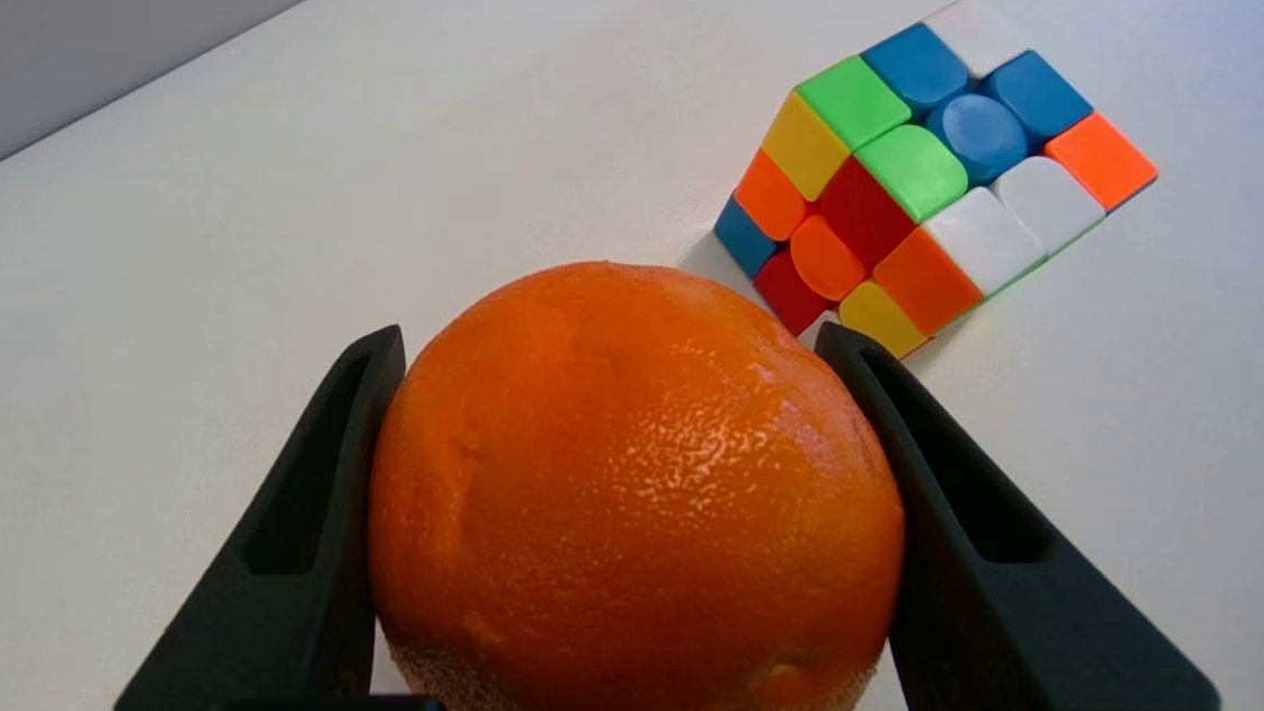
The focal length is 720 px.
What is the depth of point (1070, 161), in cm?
14.4
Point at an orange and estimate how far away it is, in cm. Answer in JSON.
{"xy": [635, 538], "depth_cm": 6.9}
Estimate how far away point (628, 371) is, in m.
0.076
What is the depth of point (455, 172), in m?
0.196
